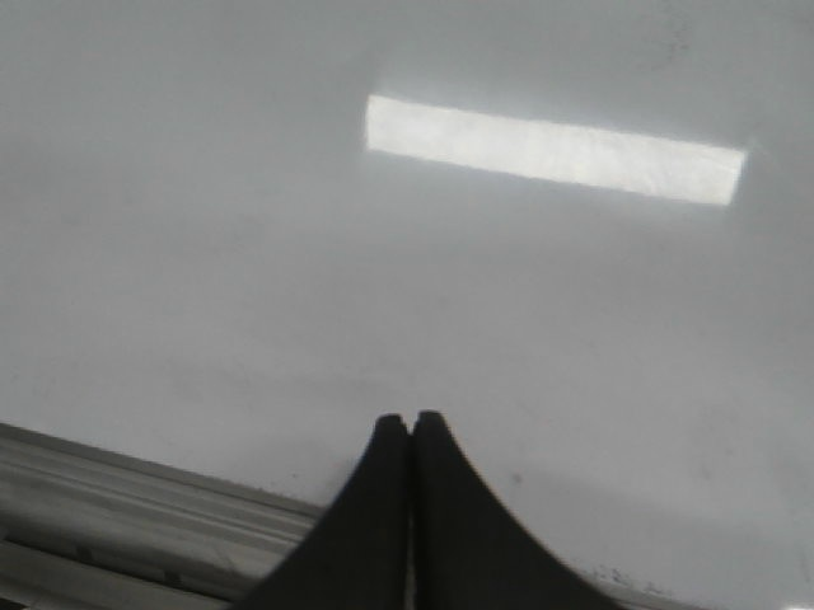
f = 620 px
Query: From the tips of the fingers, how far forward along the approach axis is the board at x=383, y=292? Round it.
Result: Around 7 cm.
